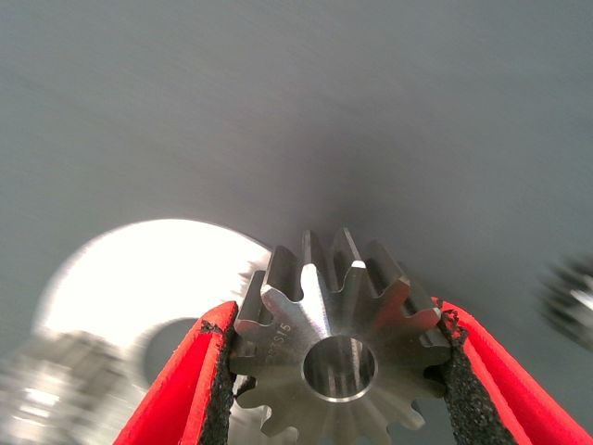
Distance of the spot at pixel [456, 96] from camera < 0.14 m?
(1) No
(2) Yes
1
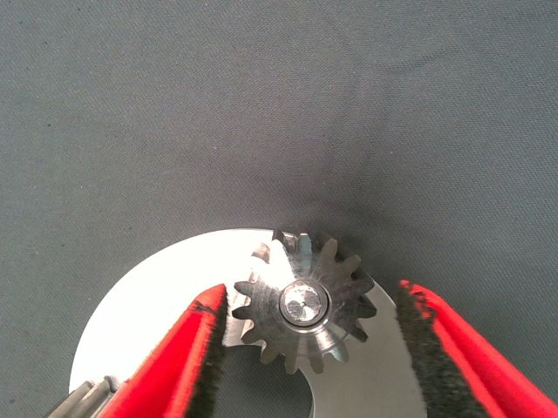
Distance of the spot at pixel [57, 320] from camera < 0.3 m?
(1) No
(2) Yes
2
